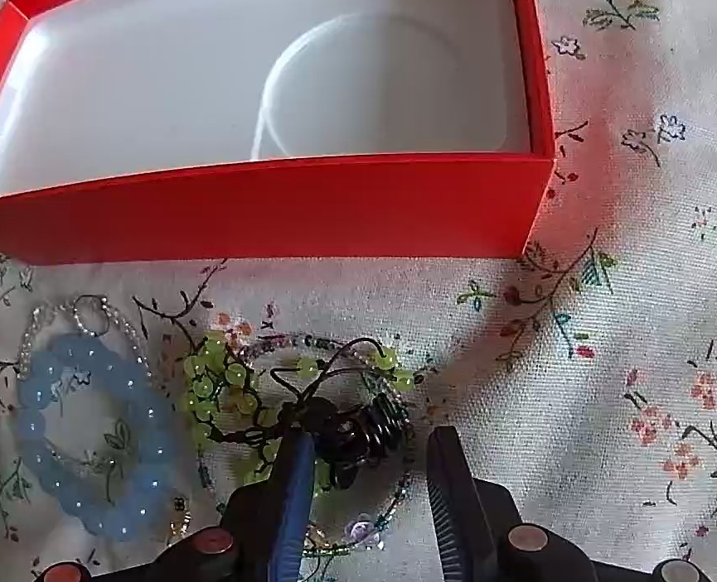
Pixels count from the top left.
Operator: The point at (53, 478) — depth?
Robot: I'd estimate 0.15m.
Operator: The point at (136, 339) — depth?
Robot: I'd estimate 0.15m.
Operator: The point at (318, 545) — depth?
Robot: I'd estimate 0.13m.
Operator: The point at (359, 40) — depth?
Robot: I'd estimate 0.13m.
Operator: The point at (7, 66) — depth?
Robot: I'd estimate 0.15m.
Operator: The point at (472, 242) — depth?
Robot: I'd estimate 0.13m.
